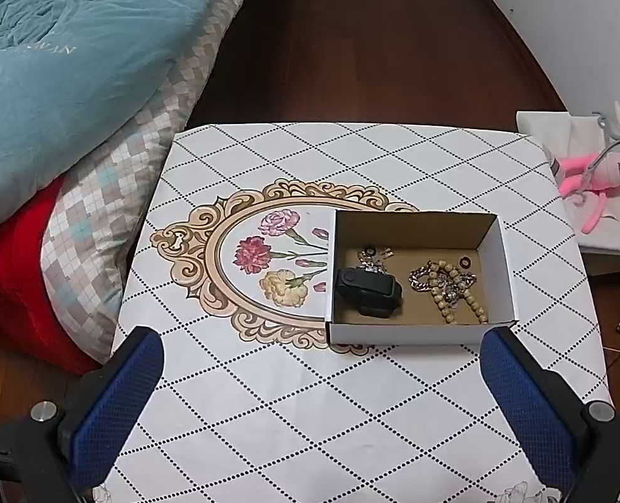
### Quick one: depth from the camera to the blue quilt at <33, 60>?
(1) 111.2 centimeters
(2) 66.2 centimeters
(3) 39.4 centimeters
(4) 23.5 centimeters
(3)

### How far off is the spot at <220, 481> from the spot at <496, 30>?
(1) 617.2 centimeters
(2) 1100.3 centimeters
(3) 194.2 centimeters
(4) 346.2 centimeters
(3)

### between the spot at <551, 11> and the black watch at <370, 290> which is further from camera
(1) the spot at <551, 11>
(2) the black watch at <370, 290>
(1)

